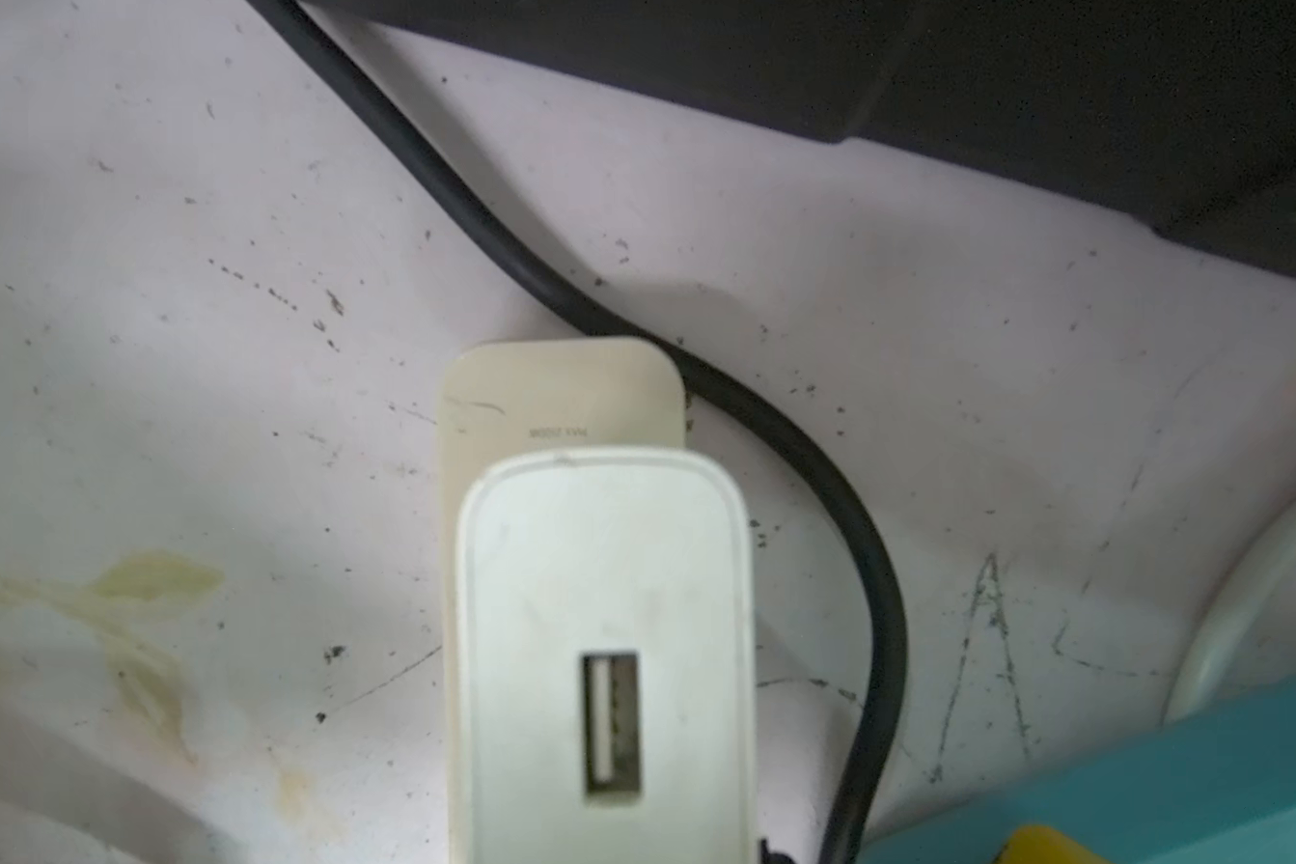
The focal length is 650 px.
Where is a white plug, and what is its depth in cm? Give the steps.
Position in the image: (601, 539)
Opposite edges: (463, 731), (753, 724)
Span in pixels = √((753 - 463)² + (731 - 724)²) = 290 px
Real span ≈ 2.5 cm
Distance from the camera = focal length × real span / span in pixels = 650 × 2.5 / 290 = 5.6 cm
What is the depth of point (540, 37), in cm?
13.1
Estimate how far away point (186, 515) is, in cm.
14.6
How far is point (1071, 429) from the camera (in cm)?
14.7
